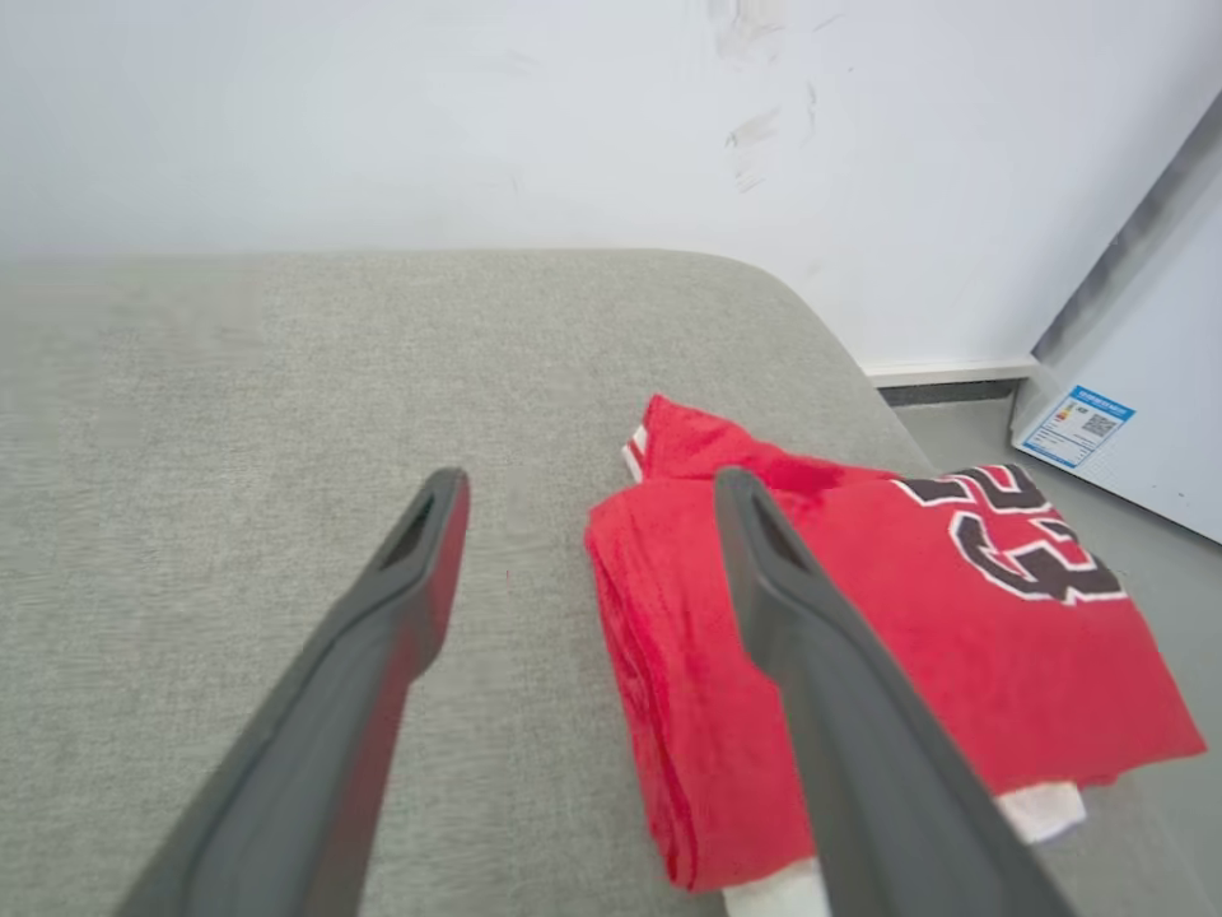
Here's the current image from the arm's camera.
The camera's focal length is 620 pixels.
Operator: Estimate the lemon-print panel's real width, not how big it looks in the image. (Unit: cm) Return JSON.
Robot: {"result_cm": null}
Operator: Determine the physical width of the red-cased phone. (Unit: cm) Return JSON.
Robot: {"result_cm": null}
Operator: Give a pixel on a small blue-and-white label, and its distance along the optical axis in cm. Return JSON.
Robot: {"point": [1076, 428], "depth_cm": 76.5}
